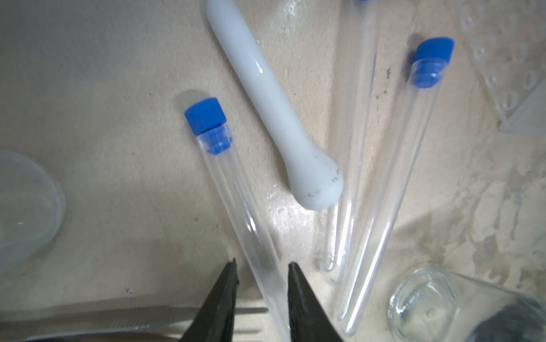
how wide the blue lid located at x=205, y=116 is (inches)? 0.6 inches.
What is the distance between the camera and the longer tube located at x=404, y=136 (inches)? 4.5 inches.
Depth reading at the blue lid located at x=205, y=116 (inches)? 3.2 inches.
